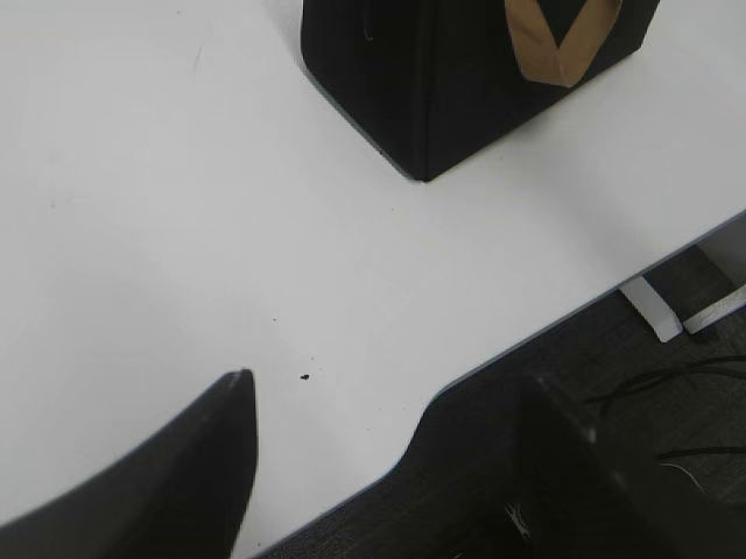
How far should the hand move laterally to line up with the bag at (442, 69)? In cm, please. Right 3.7 cm.
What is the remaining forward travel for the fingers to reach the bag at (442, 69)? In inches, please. About 10.2 in.
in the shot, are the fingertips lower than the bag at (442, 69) Yes.
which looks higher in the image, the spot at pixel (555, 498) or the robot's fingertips The robot's fingertips.
